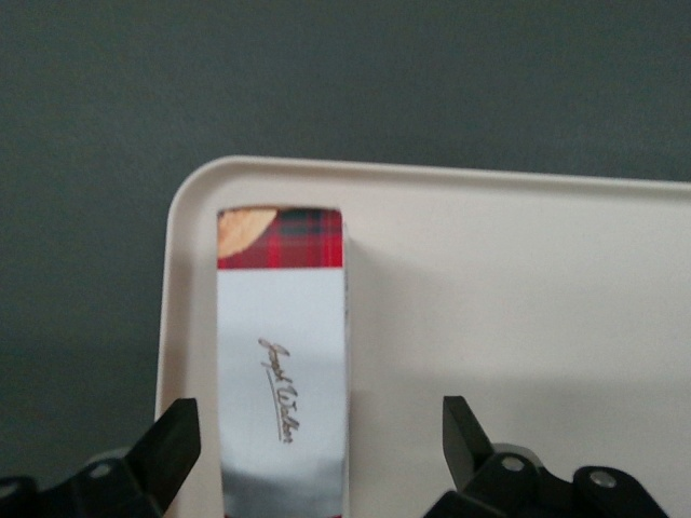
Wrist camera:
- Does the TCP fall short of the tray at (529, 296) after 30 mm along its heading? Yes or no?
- yes
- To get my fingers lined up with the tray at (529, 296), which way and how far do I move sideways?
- 4 in right.
